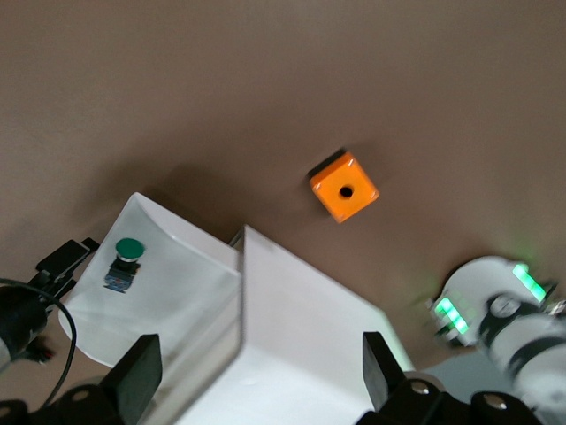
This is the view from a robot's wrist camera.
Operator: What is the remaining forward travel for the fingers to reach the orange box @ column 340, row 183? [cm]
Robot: 35.2 cm
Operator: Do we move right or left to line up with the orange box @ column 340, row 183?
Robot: right
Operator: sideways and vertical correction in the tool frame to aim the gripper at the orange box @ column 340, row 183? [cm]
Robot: right by 9.7 cm / up by 6.4 cm
